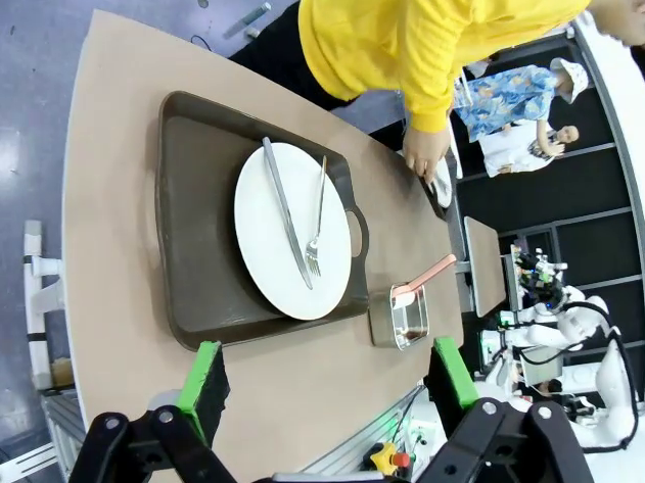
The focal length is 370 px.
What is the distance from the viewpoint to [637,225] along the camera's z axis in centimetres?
308.8

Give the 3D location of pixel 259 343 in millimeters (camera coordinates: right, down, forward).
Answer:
(-79, 128, 448)

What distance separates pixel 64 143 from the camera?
1.022 metres

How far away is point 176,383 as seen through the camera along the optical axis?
1.123 feet

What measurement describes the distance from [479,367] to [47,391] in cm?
208.5

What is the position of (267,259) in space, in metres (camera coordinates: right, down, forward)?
(-0.070, 0.023, 0.466)

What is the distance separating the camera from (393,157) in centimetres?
93.5

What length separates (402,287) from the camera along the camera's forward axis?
0.691m

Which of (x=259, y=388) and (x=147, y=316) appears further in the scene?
(x=259, y=388)

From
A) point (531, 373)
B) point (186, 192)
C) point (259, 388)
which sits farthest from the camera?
point (531, 373)

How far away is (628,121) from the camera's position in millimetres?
2940

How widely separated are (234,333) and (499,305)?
2740 millimetres

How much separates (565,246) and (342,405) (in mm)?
4174

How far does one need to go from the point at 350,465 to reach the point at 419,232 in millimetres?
631

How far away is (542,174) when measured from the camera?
374.4 cm

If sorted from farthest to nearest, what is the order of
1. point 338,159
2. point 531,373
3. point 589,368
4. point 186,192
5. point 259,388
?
point 589,368, point 531,373, point 338,159, point 259,388, point 186,192

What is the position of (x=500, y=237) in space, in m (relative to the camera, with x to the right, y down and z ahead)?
(2.152, -0.054, 4.153)

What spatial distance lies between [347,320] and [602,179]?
421.7 cm

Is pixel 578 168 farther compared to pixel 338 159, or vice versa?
pixel 578 168

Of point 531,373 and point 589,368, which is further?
point 589,368

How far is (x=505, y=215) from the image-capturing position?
4.067m

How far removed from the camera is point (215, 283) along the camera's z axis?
16.19 inches

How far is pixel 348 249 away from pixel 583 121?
4.238 metres
